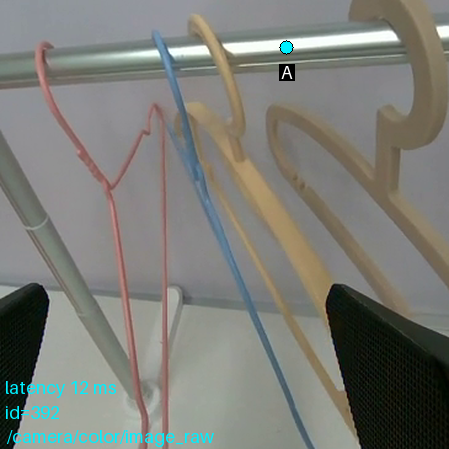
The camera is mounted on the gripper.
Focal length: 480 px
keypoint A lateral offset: right by 0.05 metres
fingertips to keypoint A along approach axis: 0.13 metres
